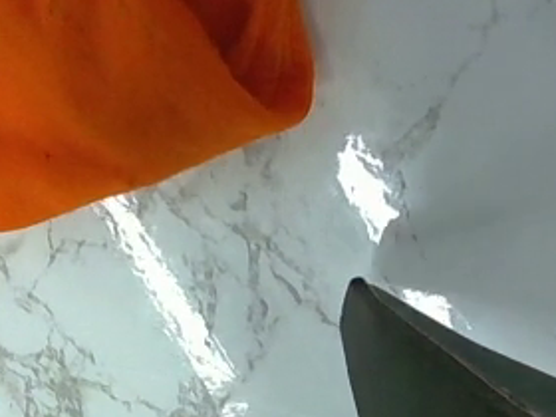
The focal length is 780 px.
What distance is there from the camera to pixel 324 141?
15.5 cm

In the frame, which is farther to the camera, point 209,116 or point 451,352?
point 209,116

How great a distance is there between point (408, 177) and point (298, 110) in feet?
0.082

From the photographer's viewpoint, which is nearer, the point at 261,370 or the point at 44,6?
the point at 44,6

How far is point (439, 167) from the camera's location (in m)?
0.149

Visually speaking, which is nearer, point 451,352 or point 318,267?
point 451,352

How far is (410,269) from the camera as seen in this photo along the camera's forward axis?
160 mm

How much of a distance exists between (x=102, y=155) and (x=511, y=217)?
0.257 ft

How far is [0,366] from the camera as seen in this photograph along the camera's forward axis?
0.732 ft

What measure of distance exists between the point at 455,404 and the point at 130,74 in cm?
7.8

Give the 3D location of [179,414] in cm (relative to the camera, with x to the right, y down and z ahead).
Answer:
(-2.6, 5.3, 20.1)

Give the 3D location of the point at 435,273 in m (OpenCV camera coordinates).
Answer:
(0.030, 0.012, 0.158)

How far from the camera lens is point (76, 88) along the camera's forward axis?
14.4cm

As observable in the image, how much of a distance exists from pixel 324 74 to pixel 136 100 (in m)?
0.036

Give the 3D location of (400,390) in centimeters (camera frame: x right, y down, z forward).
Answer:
(1.8, 2.8, 12.4)

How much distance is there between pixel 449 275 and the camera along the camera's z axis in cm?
15.7

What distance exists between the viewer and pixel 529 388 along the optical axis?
0.100 metres

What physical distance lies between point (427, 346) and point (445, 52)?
0.054 m

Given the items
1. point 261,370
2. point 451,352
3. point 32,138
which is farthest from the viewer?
point 261,370

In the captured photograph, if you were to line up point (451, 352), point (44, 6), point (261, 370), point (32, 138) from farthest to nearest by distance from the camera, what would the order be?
point (261, 370)
point (32, 138)
point (44, 6)
point (451, 352)

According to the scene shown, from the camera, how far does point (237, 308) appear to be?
18.0cm

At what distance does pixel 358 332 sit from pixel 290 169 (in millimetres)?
36

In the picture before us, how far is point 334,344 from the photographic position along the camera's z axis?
0.571ft
